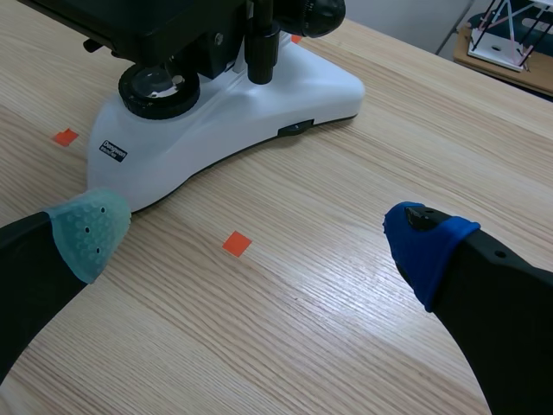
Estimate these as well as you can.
How far is the spot at pixel (163,379) from where the picture was taken? -> 24.5 centimetres
How far is the spot at pixel (329,109) from where the picture was taken? -> 36.3 centimetres
How far is the spot at pixel (535,251) from where the picture was taken? -> 33.2 centimetres
